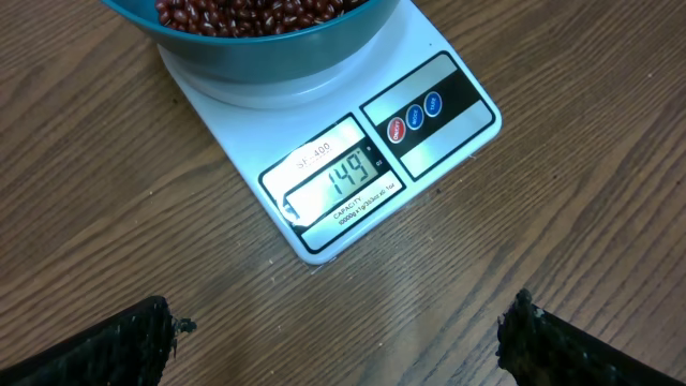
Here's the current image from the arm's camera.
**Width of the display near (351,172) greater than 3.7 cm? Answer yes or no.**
No.

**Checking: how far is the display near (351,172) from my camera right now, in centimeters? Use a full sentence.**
In camera coordinates, the display near (351,172) has a depth of 20.4 cm.

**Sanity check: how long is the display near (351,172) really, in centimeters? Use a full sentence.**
At its longest, the display near (351,172) measures roughly 5.3 cm.

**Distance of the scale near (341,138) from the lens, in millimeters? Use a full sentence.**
In camera coordinates, the scale near (341,138) has a depth of 206 mm.

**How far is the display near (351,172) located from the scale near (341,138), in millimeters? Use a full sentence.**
The actual distance between the display near (351,172) and the scale near (341,138) is close to 21 mm.

